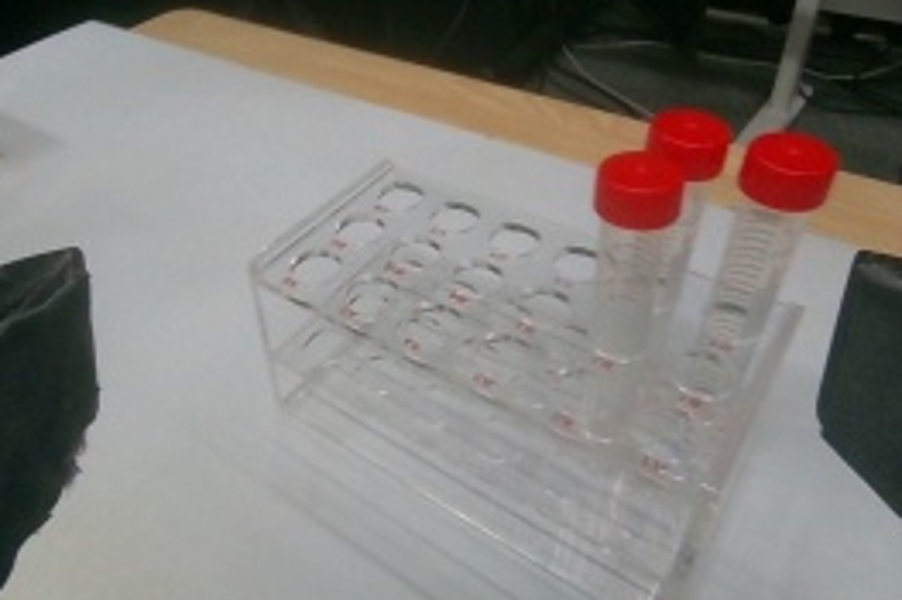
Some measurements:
depth of the red cap located at (639, 176)
A. 18 cm
B. 28 cm
Answer: A
how wide the red cap located at (639, 176) is?
A. 3 cm
B. 2 cm
Answer: B
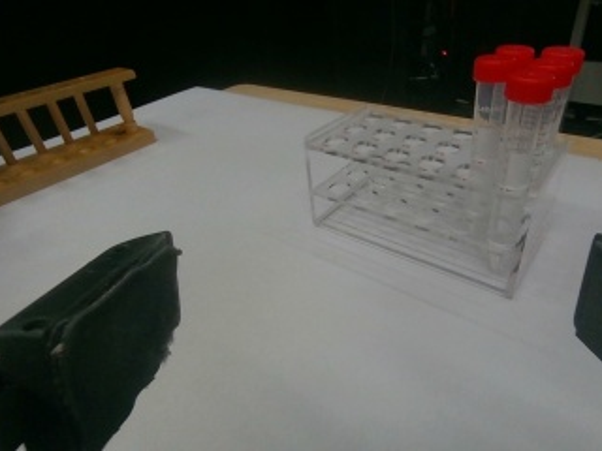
depth of the red cap located at (529, 83)
A. 18 cm
B. 37 cm
Answer: A
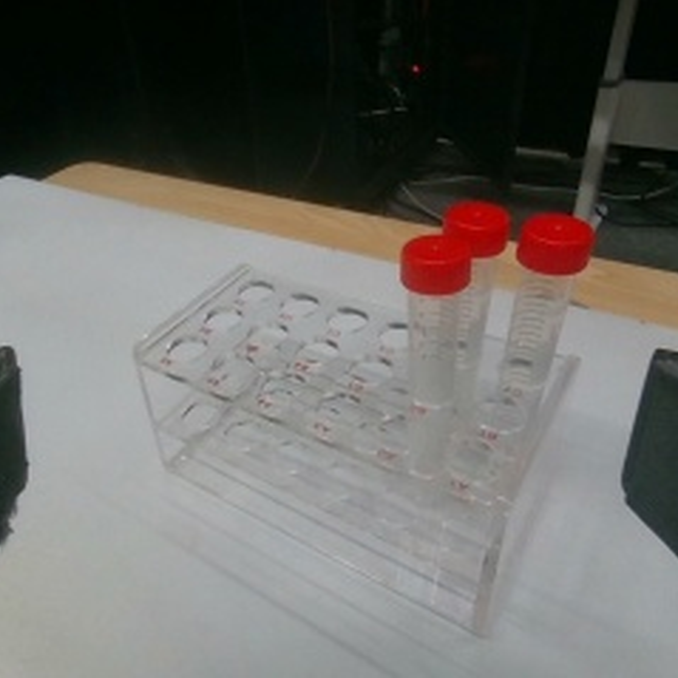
depth of the red cap located at (435, 259)
A. 18 cm
B. 34 cm
Answer: A
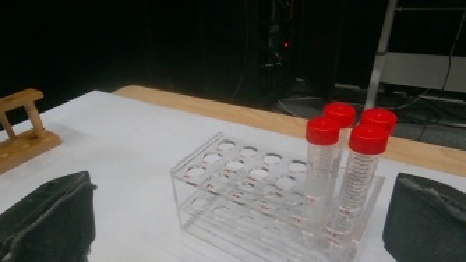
depth of the red cap located at (321, 126)
A. 40 cm
B. 28 cm
C. 19 cm
D. 13 cm
Answer: C
